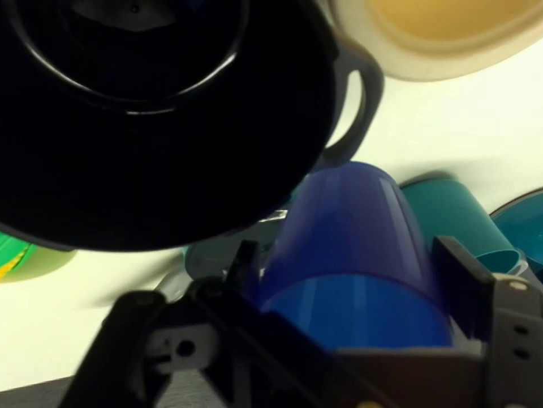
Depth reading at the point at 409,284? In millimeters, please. Looks like 131 millimetres.
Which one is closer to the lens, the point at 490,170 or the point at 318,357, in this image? The closer one is the point at 318,357.
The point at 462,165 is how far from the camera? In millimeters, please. Maybe 356 millimetres.
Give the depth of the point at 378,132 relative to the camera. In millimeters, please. Looks like 285 millimetres.
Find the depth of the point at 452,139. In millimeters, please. The point at 452,139 sits about 320 millimetres away.
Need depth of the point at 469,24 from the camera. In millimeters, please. Roughly 201 millimetres.
